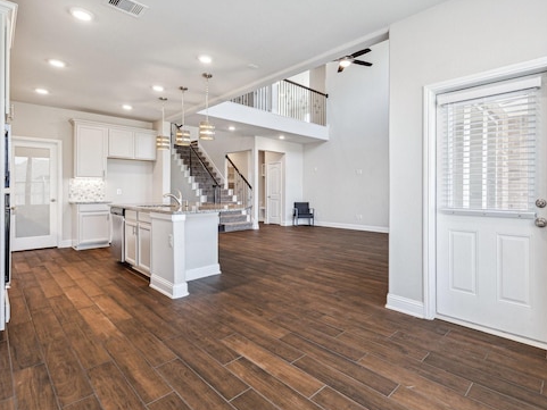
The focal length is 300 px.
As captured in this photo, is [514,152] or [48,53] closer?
[514,152]

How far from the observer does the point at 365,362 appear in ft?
6.83

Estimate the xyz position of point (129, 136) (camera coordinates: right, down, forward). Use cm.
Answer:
(-317, -154, 696)

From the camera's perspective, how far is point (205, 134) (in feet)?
14.3

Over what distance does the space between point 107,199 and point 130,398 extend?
5917 millimetres

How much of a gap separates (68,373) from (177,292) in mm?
1387

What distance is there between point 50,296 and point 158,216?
4.62ft

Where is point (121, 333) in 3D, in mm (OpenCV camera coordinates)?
(-1247, 1062, 2676)

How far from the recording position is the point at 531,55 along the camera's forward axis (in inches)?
80.3

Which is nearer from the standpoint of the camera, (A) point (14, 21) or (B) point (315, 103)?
(A) point (14, 21)

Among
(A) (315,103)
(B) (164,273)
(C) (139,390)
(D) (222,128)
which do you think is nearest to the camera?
(C) (139,390)

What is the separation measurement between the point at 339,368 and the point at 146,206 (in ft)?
12.0

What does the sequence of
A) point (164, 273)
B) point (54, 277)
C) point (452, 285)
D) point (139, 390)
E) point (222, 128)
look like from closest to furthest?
point (139, 390) < point (452, 285) < point (164, 273) < point (54, 277) < point (222, 128)

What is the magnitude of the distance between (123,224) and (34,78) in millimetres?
2515

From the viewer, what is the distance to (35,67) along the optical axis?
430 cm

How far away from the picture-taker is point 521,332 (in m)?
2.24

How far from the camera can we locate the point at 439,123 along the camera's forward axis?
2.63 metres

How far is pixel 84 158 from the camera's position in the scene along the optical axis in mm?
6438

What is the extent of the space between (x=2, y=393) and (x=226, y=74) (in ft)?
13.1

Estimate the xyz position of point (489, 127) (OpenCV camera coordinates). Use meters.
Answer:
(1.83, -0.65, 2.36)

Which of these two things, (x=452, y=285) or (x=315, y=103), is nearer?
(x=452, y=285)

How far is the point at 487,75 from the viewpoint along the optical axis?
88.5 inches

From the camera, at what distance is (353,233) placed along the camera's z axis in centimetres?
796
